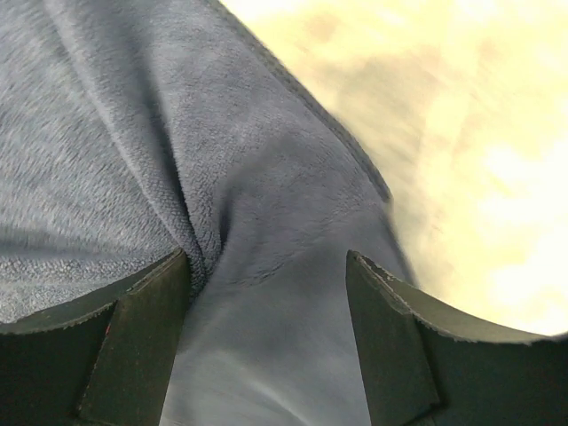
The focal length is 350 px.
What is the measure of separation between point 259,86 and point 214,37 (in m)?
0.024

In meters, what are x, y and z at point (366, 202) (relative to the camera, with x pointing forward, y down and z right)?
(0.152, -0.005, 0.037)

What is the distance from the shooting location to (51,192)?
0.445 ft

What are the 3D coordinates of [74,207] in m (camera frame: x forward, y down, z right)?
(0.138, -0.003, -0.084)

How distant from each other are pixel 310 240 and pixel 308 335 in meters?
0.051

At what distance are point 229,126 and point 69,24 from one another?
0.065m

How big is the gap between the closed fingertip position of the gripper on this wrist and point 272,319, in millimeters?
36

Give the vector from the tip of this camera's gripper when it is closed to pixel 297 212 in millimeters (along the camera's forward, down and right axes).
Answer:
(0, -19, 12)

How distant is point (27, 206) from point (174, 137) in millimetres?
65

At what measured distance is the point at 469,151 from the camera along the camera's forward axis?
15.7 centimetres

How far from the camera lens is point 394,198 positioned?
0.159 metres

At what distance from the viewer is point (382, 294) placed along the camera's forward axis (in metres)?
0.097

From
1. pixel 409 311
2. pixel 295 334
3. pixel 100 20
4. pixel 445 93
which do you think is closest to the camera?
pixel 409 311

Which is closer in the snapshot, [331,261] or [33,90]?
[33,90]

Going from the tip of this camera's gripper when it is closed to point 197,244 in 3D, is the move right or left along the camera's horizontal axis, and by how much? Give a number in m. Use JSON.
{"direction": "left", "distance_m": 0.030}

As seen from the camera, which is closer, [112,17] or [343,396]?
[112,17]

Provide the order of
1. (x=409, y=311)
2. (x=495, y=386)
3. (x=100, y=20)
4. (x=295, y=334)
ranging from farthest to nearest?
(x=295, y=334), (x=100, y=20), (x=409, y=311), (x=495, y=386)

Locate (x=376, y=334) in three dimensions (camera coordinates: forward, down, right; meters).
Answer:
(0.103, 0.035, 0.028)

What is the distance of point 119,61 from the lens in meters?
0.126

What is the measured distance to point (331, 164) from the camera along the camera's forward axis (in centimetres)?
14.5

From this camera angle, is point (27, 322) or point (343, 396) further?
point (343, 396)

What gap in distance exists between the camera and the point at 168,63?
12.8 cm

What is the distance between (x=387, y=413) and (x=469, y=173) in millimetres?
115

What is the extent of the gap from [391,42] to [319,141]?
5.0 centimetres

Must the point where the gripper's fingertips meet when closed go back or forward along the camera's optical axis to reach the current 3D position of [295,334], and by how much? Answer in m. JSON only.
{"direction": "forward", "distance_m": 0.020}

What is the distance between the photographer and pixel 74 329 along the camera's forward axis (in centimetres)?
6.7

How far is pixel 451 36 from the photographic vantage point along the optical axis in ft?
0.467
